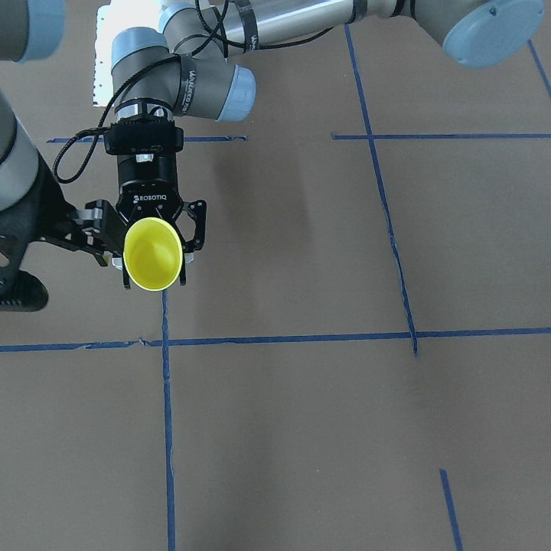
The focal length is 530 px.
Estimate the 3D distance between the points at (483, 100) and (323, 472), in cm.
81.5
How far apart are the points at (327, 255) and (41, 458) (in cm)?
55.9
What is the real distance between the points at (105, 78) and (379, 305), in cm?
66.8
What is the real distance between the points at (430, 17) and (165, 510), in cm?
79.3
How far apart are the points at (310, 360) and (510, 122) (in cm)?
66.6
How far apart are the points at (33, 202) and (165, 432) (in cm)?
48.4
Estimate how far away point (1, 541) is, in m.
0.711
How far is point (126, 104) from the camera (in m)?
0.653
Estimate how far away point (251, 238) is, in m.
0.919
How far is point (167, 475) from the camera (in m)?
0.753
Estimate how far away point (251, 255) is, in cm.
90.2
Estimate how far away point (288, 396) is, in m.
0.808
